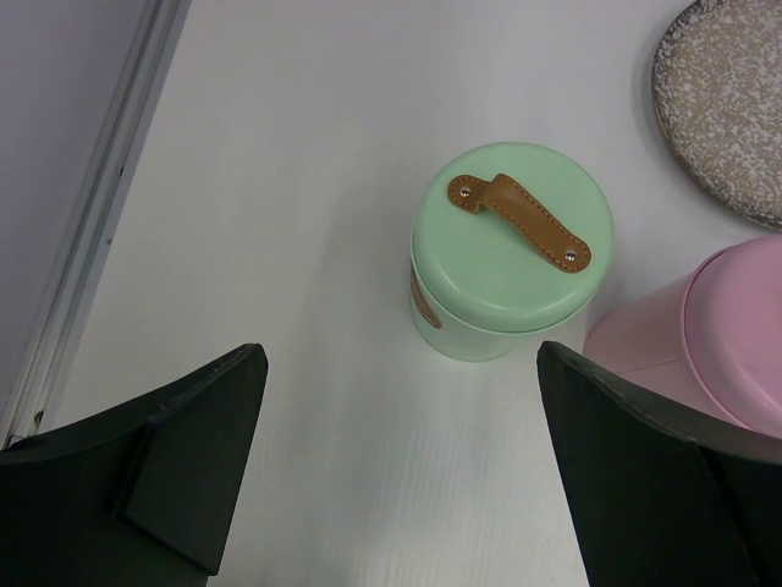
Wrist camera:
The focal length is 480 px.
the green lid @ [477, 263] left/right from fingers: Right 39mm.
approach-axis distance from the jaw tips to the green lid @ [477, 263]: 88mm.
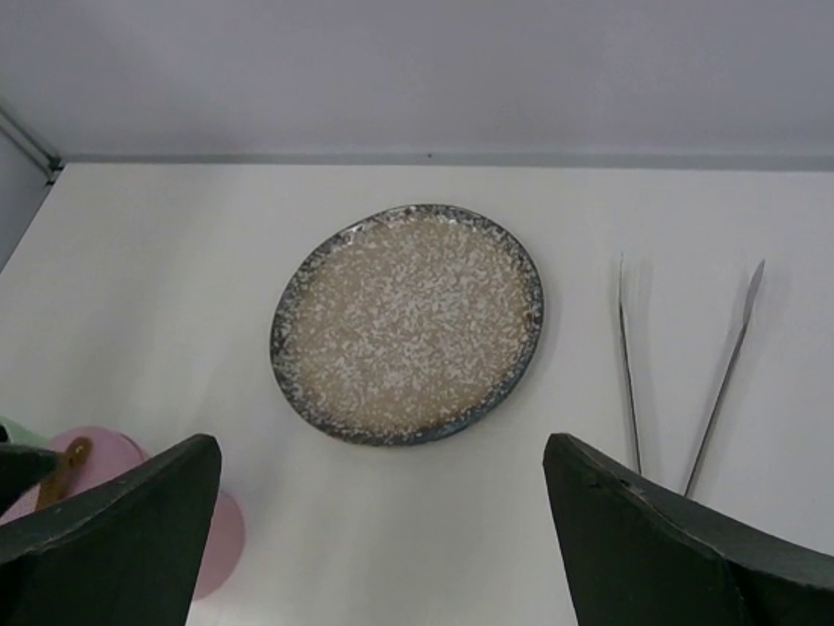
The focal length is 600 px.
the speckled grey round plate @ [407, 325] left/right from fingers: Right 16mm.
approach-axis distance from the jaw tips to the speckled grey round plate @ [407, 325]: 332mm.
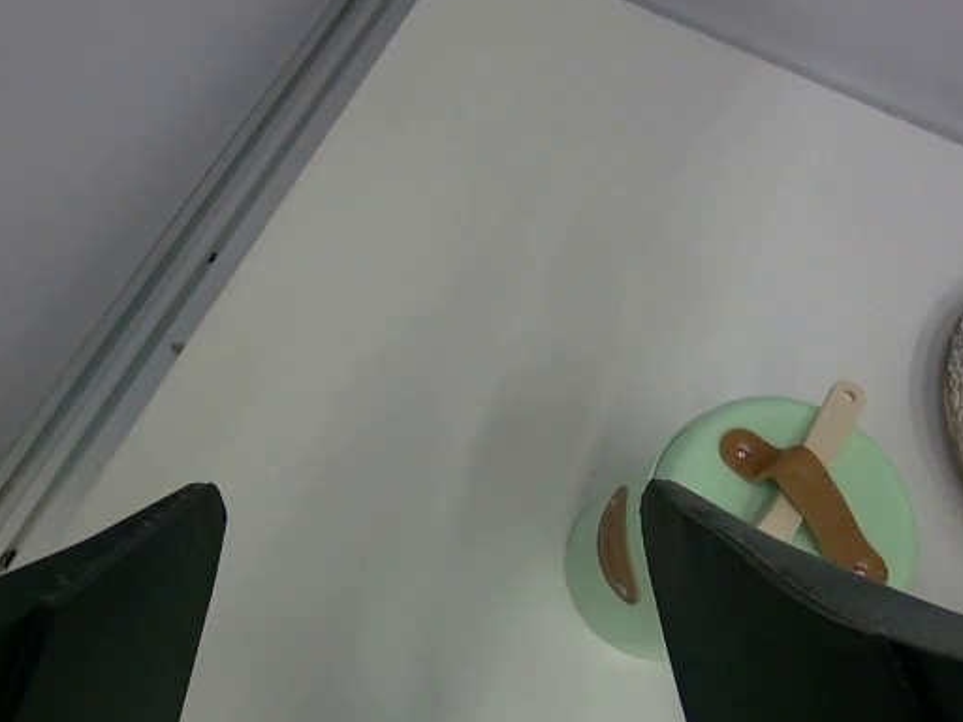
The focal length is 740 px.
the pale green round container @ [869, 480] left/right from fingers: Right 183mm.
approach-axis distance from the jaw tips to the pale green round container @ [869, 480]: 92mm.
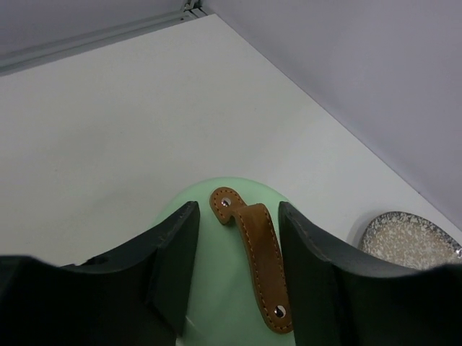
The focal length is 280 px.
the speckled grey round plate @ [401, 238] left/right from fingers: Right 260mm.
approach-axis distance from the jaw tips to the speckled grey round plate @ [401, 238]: 126mm.
